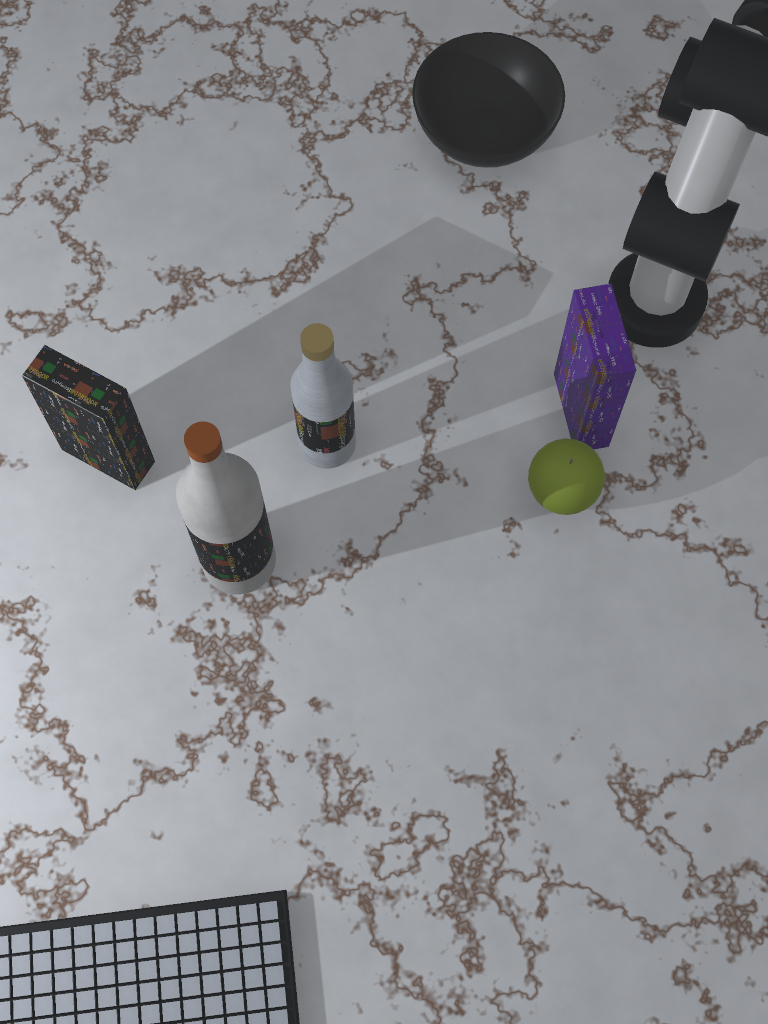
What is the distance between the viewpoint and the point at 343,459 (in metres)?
1.461

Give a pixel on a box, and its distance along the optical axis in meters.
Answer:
(594,366), 1.315 meters

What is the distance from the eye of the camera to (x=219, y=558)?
4.323 feet

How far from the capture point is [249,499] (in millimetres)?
1243

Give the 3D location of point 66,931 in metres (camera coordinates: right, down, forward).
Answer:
(-0.291, 0.385, 1.285)

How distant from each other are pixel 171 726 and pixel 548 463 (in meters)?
0.453

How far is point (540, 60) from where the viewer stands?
1587 millimetres

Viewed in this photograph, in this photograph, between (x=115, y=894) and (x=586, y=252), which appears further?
(x=586, y=252)

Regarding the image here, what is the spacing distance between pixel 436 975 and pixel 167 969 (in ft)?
0.805

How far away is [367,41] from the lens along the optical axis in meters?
1.669

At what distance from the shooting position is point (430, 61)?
5.196 feet

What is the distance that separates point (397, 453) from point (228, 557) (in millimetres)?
250

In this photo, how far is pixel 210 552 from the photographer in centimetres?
130.7

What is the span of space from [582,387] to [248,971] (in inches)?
25.04

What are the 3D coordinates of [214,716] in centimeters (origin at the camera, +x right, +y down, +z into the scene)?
(-16.6, 20.0, 137.4)

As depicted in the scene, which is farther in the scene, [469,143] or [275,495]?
[469,143]

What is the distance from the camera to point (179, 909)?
4.246ft

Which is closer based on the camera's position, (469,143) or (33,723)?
(33,723)
